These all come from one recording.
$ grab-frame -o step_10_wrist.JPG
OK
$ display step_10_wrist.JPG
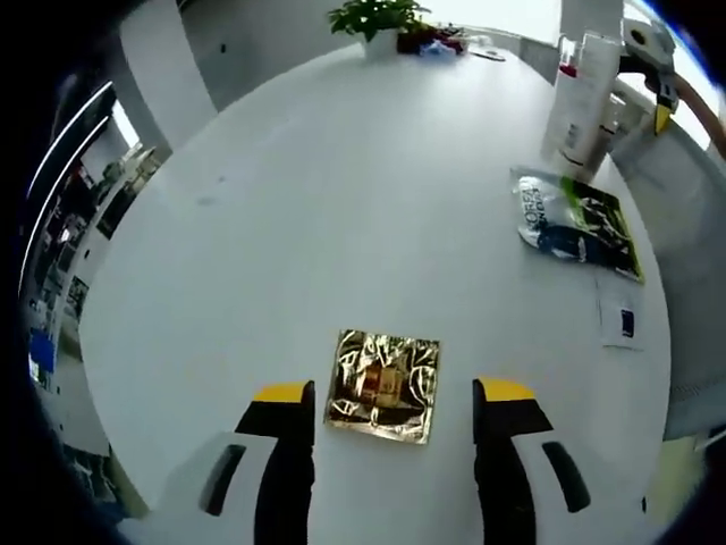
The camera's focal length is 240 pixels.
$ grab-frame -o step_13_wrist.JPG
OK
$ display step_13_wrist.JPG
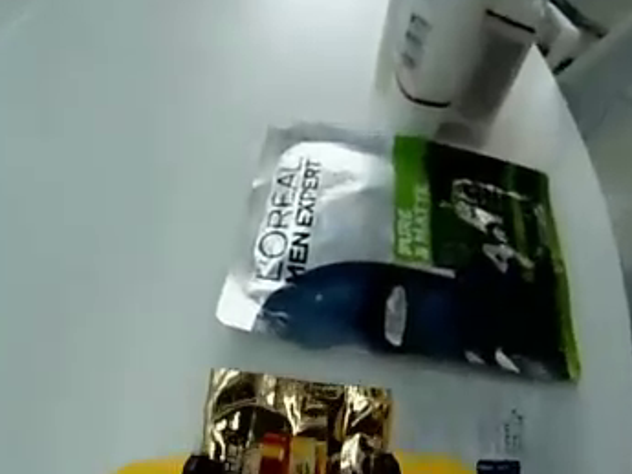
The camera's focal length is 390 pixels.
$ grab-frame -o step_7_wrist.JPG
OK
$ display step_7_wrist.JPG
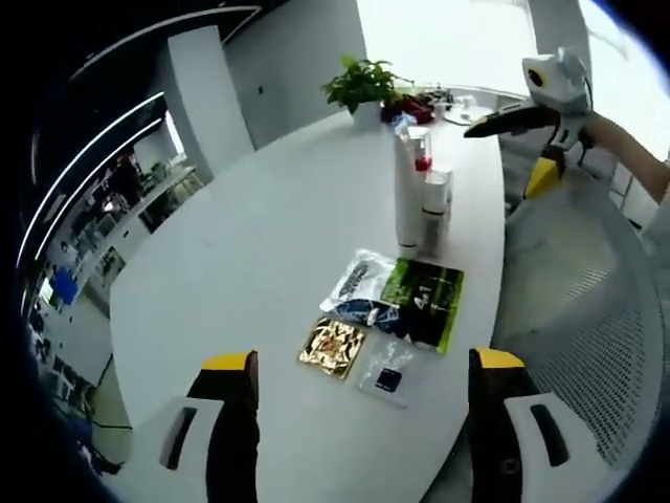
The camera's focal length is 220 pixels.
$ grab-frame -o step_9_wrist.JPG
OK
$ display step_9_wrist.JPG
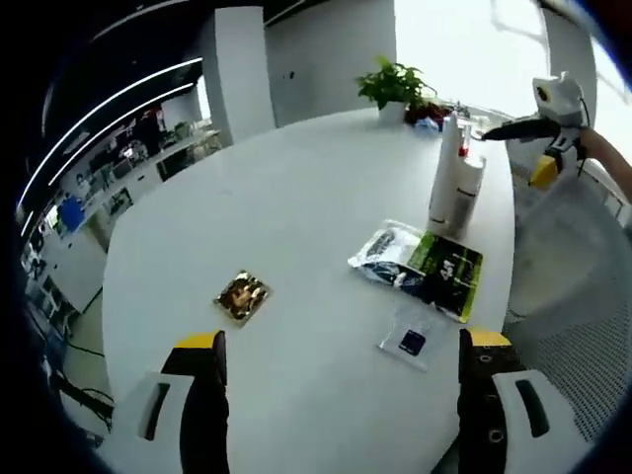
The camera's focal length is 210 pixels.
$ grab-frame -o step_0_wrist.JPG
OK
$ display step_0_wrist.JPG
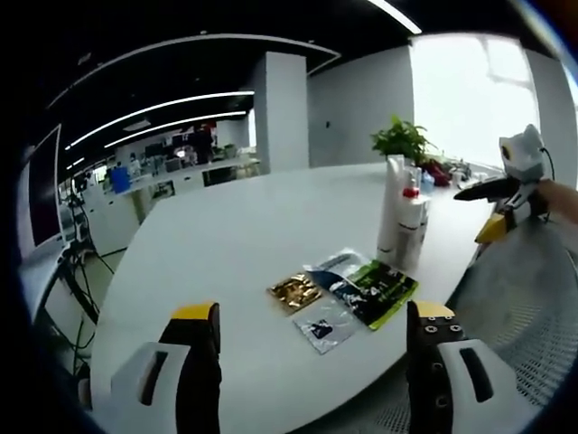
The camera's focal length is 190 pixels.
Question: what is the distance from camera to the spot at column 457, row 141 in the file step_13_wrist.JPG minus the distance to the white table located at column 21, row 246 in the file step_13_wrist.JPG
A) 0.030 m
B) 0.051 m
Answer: B

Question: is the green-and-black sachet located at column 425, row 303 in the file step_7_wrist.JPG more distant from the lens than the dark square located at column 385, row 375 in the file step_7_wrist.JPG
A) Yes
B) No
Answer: A

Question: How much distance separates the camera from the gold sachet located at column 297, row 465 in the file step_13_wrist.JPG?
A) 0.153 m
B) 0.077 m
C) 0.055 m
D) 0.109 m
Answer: D

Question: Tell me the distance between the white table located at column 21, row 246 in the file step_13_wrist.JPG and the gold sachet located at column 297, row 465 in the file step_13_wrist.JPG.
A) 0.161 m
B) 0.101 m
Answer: A

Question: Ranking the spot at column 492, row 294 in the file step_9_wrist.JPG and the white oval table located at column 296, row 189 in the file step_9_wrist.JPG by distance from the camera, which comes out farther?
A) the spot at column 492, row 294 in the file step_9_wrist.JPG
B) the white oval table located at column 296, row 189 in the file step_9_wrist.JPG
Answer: B

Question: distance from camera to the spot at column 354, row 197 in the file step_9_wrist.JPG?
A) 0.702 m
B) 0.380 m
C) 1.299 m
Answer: B

